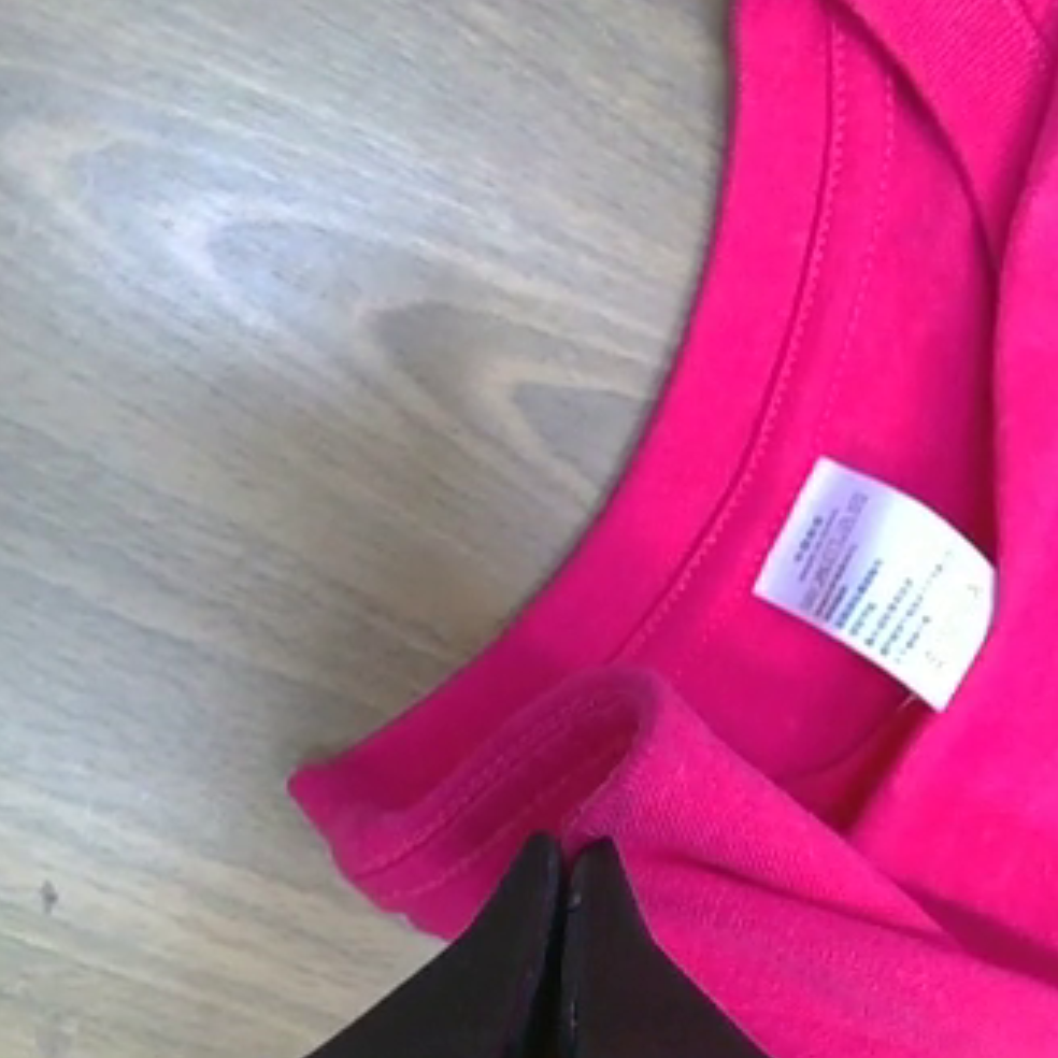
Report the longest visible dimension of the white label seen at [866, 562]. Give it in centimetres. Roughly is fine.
Around 4 centimeters
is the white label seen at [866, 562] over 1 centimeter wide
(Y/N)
Y
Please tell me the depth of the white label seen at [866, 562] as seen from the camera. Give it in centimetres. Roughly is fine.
Around 20 centimeters
